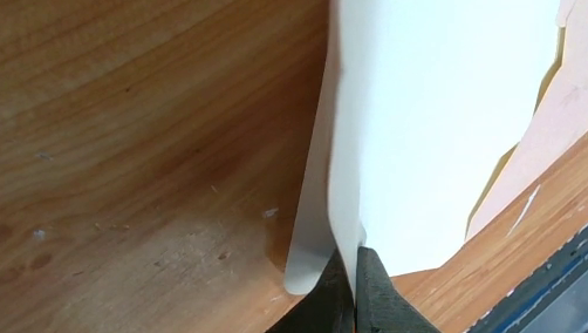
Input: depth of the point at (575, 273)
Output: 16 inches
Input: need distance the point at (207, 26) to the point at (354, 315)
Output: 2 inches
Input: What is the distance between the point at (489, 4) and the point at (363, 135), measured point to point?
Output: 2 inches
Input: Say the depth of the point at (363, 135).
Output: 5 inches
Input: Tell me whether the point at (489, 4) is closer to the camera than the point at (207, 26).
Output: no
